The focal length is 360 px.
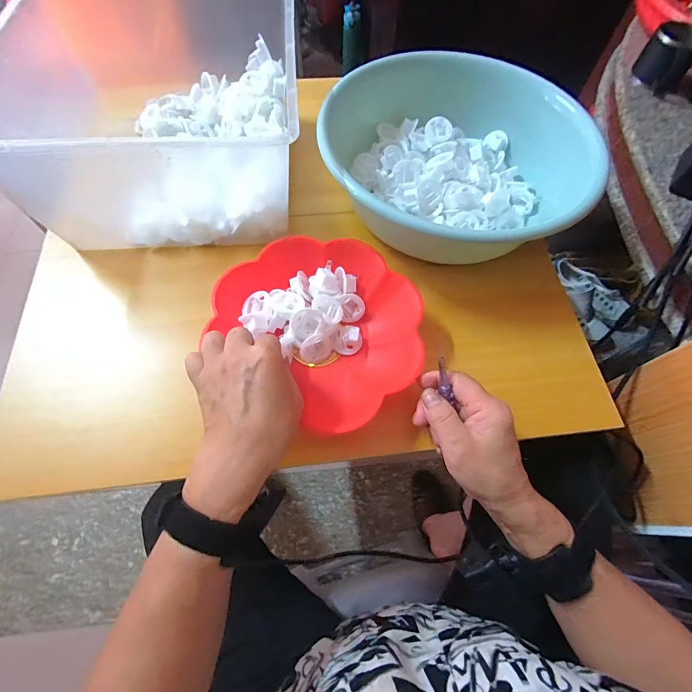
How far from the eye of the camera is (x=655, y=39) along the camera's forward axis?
1.578ft

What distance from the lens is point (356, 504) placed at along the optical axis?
32.06 inches

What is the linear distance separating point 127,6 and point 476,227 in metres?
1.199

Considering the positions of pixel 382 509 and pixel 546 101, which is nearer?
pixel 546 101

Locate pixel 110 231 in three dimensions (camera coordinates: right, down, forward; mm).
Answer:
(-269, -131, 415)

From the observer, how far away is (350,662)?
237 millimetres

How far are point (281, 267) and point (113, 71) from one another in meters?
1.078

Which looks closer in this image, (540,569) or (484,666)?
(484,666)

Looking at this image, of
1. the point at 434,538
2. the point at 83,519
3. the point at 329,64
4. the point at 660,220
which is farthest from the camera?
the point at 329,64

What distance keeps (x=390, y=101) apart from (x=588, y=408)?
0.433 meters

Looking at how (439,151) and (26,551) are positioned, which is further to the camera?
(26,551)

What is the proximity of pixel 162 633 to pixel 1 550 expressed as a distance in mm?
851

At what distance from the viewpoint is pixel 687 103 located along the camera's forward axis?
0.497 meters

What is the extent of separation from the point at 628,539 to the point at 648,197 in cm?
41.3

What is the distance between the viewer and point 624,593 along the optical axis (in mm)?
269

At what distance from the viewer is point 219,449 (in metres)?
0.246

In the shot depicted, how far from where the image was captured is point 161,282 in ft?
1.354

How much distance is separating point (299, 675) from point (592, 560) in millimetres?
269

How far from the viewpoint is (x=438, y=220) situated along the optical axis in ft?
1.399

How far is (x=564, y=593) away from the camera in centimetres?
27.3

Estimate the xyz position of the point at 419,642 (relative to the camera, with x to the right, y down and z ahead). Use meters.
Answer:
(0.055, 0.221, 0.271)

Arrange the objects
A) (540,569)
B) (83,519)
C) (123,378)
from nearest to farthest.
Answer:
(540,569) → (123,378) → (83,519)

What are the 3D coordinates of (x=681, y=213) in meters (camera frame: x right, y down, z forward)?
(0.380, -0.151, 0.412)
